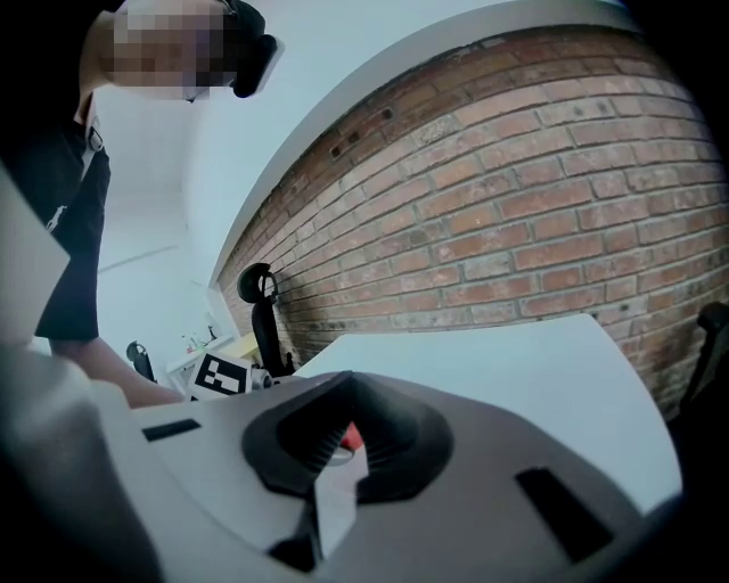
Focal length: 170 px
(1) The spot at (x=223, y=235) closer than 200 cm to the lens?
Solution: Yep
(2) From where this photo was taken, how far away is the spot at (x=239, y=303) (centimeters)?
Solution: 138.9
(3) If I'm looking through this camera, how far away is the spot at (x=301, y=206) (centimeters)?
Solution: 59.2
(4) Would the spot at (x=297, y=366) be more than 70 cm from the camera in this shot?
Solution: Yep
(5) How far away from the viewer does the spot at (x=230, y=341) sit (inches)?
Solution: 58.8
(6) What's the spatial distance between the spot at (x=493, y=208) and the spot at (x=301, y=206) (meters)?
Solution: 0.608
